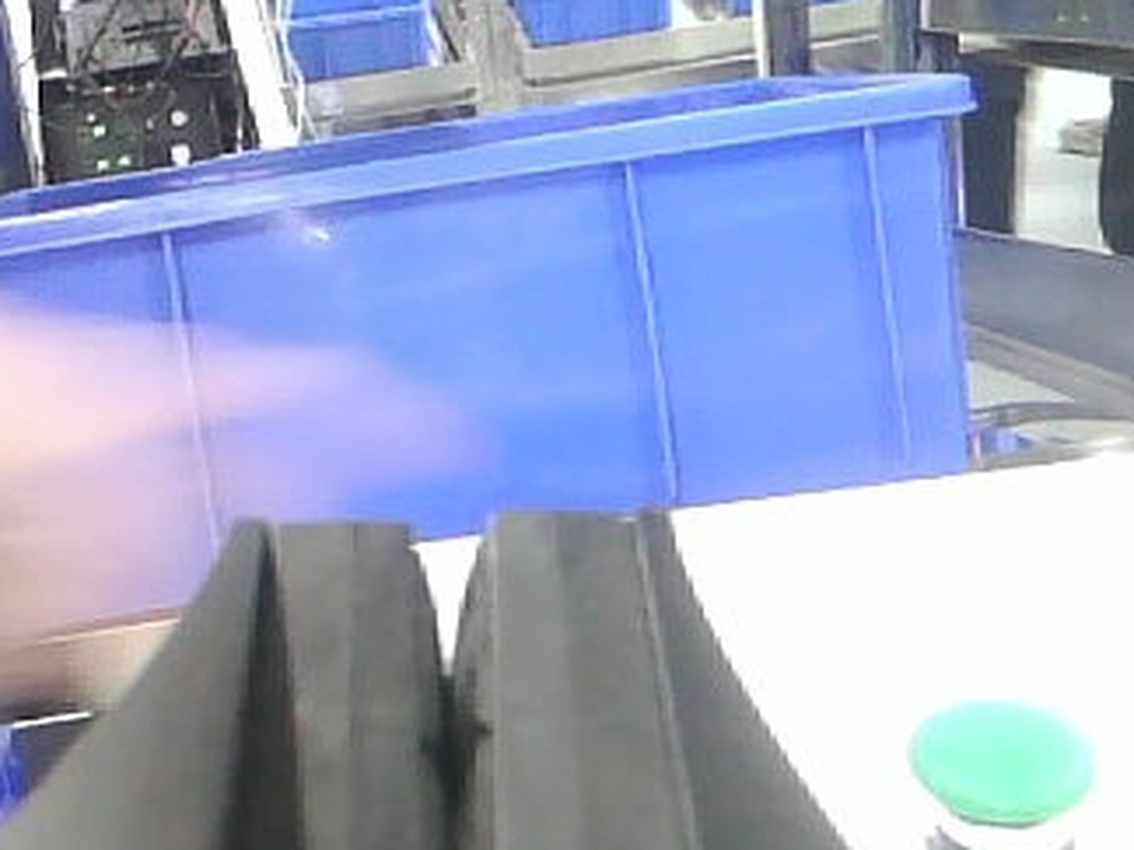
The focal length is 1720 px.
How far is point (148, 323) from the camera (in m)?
0.700
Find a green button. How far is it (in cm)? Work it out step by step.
Location: (1002, 778)
Edge pixels: (911, 766), (1093, 766)
Apparent size = 1093 - 911 = 182 px
Actual size ~ 3.6 cm
Depth = focal length * actual size / apparent size = 1720 * 3.6 / 182 = 34.0 cm
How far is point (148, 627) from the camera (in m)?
0.714
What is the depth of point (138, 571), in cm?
71.1
